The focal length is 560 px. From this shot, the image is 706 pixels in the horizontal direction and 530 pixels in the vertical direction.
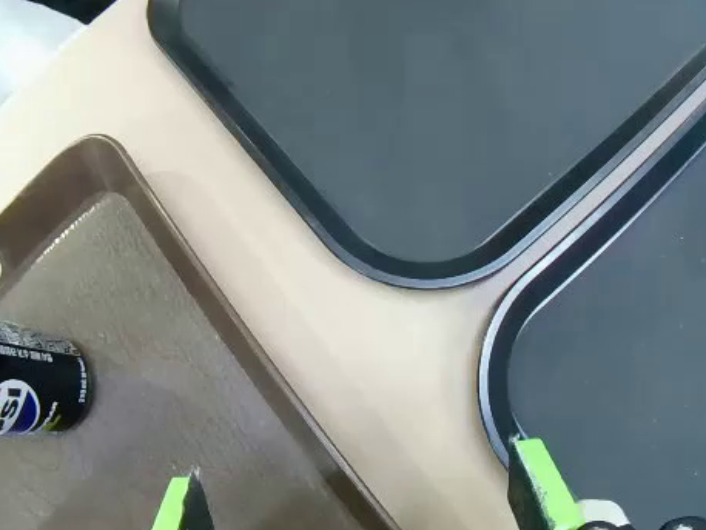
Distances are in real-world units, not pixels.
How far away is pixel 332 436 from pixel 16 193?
22.7cm

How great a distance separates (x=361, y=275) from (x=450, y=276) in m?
0.040

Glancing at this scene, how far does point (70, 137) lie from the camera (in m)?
0.286

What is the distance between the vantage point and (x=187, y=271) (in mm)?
259

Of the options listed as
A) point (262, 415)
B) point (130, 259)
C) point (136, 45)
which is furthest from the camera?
point (136, 45)

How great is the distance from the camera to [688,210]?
0.237 meters

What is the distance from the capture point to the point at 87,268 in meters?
0.267

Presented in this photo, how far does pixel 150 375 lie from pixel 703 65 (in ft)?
1.080

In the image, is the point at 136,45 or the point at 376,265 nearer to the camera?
the point at 376,265

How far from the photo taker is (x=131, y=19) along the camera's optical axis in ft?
0.973

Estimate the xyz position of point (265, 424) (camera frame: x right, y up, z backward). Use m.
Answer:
(-0.039, -0.071, -0.242)

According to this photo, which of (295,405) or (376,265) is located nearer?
(295,405)

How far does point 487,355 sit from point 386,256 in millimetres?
63

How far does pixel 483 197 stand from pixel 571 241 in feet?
0.147

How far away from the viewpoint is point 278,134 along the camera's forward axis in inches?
10.54

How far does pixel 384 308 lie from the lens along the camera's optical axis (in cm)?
24.6

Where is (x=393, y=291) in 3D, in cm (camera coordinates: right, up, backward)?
(1.8, -1.2, -24.7)

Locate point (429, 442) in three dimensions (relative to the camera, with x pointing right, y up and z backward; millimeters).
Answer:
(33, -77, -233)

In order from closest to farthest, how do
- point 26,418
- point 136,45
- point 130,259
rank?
point 26,418 → point 130,259 → point 136,45

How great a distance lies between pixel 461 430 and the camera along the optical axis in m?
0.233

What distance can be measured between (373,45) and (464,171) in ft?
0.268

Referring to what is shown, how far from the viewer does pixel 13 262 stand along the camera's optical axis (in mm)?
273

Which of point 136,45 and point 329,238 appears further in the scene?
point 136,45
